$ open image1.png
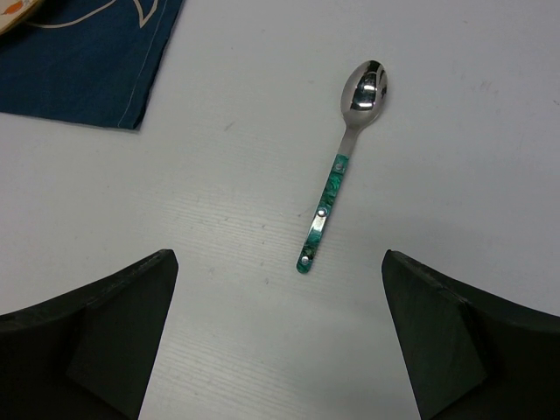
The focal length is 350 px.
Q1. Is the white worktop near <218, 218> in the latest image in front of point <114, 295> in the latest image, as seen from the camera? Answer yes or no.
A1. no

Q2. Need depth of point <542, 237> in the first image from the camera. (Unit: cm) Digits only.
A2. 29.6

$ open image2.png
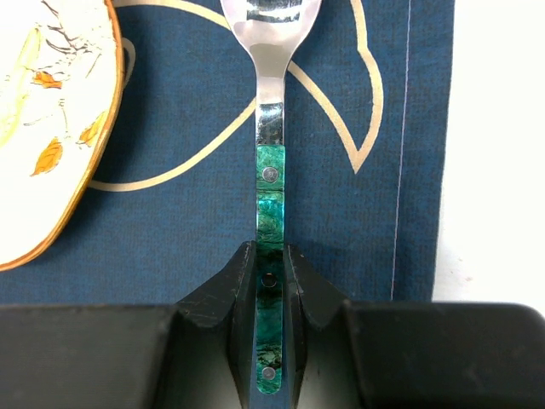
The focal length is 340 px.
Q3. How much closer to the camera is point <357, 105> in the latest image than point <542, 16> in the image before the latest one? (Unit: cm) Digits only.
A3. 19.5

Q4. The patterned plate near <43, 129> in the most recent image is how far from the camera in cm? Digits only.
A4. 18.8

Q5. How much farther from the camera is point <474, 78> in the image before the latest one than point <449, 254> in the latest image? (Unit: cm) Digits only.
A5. 19.2

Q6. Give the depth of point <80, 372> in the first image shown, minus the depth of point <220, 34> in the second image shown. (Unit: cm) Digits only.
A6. -8.6

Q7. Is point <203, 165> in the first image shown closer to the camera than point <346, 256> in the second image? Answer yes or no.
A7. no

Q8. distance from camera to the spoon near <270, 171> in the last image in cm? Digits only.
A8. 14.3

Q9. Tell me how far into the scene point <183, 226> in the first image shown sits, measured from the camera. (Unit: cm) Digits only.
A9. 33.4

